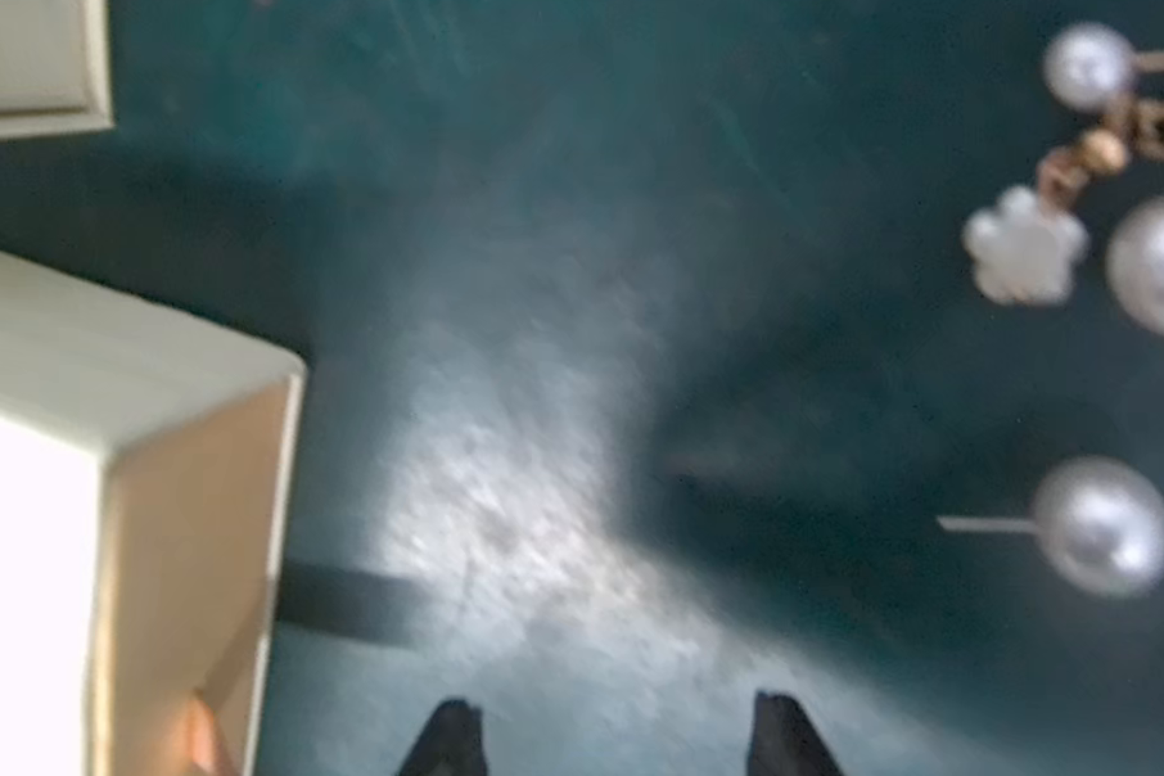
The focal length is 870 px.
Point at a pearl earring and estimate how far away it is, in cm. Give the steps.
Position in the image: (1100, 517)
Edges: (1046, 559), (1090, 456)
Span in pixels = sqrt((1090 - 1046)^2 + (559 - 456)^2) = 112 px
Physical span: about 1.2 cm
Depth = focal length * physical span / span in pixels = 870 * 1.2 / 112 = 9.3 cm
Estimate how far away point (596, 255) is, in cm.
11.6
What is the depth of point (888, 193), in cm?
10.5
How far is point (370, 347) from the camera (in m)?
0.127
